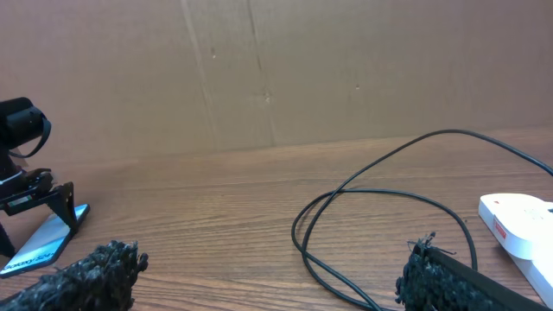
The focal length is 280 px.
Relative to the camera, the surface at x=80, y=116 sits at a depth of 29.7 inches.
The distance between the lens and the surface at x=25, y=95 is 30.2 inches.
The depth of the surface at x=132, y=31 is 24.5 inches.
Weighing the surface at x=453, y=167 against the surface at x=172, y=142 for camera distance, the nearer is the surface at x=453, y=167.
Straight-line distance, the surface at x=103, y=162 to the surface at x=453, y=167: 33.2 inches.
